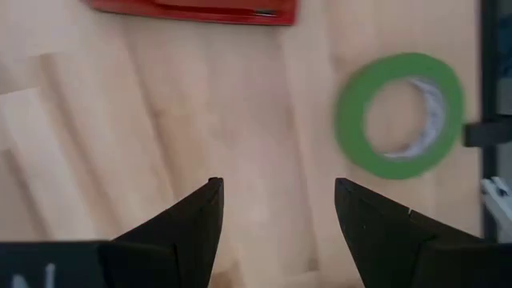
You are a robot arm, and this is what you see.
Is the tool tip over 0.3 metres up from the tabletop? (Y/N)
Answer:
N.
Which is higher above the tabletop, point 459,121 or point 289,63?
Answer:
Point 459,121 is higher.
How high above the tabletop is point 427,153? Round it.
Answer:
It's 0.02 metres up.
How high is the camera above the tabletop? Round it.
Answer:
The camera is at 0.26 metres.
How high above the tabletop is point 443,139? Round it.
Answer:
Its height is 0.02 metres.
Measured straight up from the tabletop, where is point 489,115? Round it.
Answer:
Its height is 0.00 metres.
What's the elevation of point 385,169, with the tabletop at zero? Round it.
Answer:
It's 0.02 metres up.
